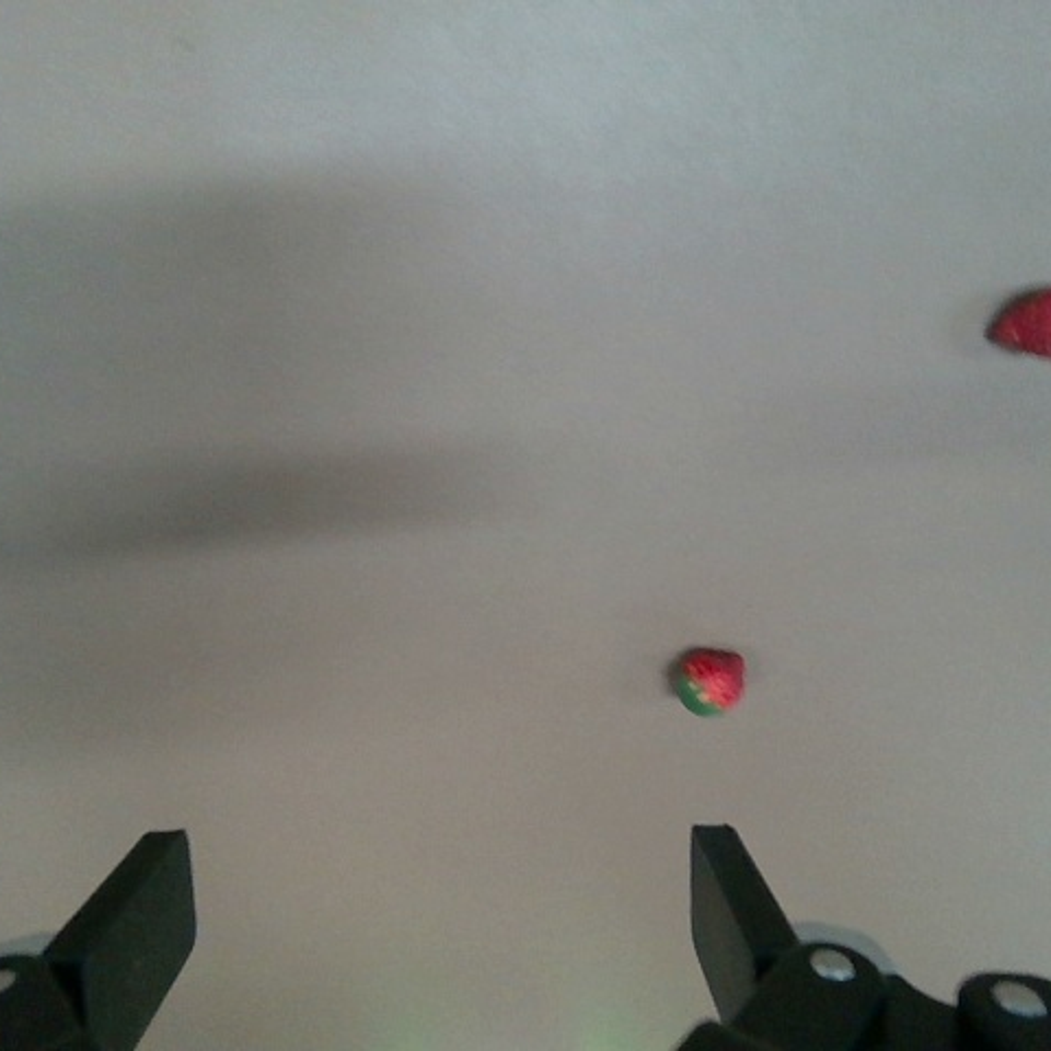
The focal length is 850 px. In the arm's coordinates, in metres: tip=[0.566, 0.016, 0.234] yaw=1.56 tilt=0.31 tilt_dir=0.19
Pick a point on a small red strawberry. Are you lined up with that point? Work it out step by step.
Small red strawberry: pixel (1045, 322)
Spot straight below the gripper: (434, 446)
Error right in the image ≈ 0.266 m
Error up in the image ≈ 0.054 m
Image right, in the arm's axes = (cos(yaw), sin(yaw)) = (cos(1.56), sin(1.56)) = (0.011, 1.000)
Image up, in the arm's axes = (-sin(yaw), cos(yaw)) = (-1.000, 0.011)
Move = error right × image right + error up × image up = 0.266 × (0.011, 1.000) + 0.054 × (-1.000, 0.011) = (-0.051, 0.267) m
New position = tip + move = (0.566, 0.016) + (-0.051, 0.267) = (0.515, 0.283) m
Length of the move = √((-0.051)² + 0.267²) = 0.272 m
Lined up (within 0.02 m)? 0.272 ≥ 0.02, so no
